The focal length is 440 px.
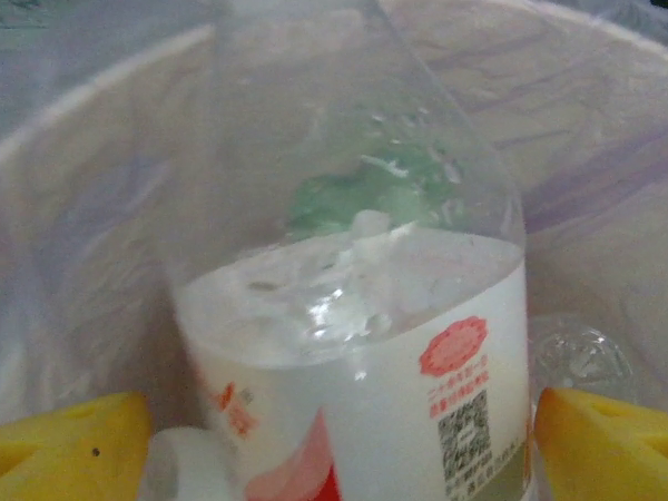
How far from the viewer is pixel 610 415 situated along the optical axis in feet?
0.248

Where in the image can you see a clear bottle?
(351, 318)

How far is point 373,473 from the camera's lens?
7.6 centimetres

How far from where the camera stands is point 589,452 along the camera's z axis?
7.4 centimetres

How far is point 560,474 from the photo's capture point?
3.30 inches

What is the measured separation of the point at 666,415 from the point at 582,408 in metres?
0.013

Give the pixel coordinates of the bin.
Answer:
[596, 130]

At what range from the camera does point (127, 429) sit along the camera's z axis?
0.279ft

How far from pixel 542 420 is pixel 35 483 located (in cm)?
9.0

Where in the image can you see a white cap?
[184, 480]

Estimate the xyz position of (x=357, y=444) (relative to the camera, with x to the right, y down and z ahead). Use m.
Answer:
(0.004, 0.033, 0.075)

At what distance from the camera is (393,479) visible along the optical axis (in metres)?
0.078

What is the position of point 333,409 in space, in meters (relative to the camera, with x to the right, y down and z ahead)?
(0.000, 0.026, 0.073)

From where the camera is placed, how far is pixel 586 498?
0.075 metres

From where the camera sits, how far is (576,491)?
0.079 meters

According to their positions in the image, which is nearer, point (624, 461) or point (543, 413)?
point (624, 461)

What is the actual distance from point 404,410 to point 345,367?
1.5cm
